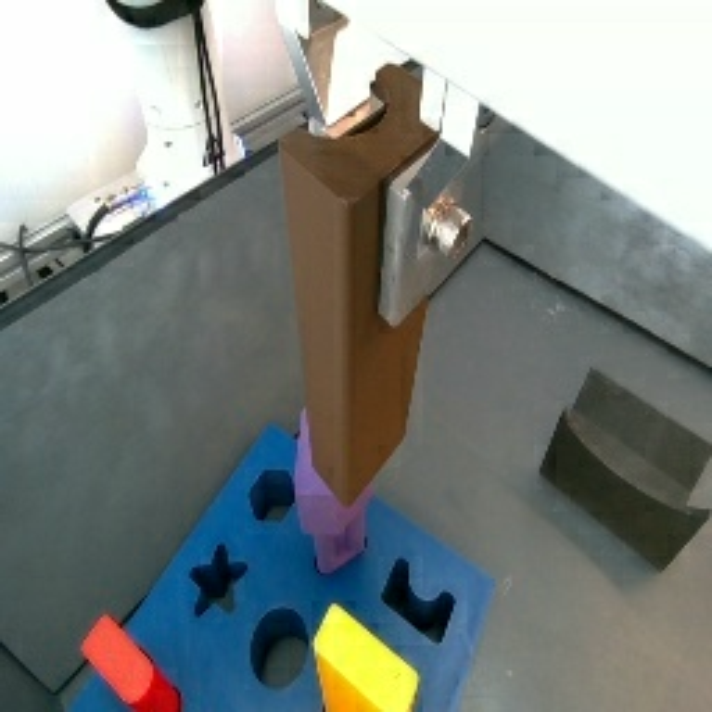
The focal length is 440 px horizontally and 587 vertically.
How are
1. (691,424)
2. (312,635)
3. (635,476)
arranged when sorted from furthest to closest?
1. (691,424)
2. (635,476)
3. (312,635)

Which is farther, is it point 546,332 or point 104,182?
point 104,182

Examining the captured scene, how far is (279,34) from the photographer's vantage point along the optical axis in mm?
977

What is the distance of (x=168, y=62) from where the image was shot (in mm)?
515

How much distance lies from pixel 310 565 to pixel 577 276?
0.46 metres

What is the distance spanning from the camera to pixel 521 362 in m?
0.53

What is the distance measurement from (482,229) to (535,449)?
0.29 metres

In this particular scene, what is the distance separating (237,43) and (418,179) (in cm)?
96.0

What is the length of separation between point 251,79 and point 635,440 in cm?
89.9

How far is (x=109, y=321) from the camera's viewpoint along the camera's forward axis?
0.39 m

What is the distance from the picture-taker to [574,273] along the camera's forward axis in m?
0.58

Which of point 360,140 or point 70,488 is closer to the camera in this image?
point 360,140

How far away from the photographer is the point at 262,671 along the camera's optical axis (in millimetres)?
349

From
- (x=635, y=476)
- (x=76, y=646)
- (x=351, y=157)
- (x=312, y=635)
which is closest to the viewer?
(x=351, y=157)

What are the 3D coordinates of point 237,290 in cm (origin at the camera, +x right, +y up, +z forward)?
(-11.4, 5.3, 45.0)

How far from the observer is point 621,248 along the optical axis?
55.6 centimetres

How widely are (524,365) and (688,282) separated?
210mm

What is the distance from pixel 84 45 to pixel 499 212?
66.5 cm

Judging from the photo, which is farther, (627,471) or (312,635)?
(627,471)

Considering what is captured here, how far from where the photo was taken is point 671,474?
42.9cm

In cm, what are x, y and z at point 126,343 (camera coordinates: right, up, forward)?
(-20.0, 1.1, 39.1)

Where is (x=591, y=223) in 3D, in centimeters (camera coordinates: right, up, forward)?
(32.4, 13.5, 57.6)

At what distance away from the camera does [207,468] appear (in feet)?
1.39
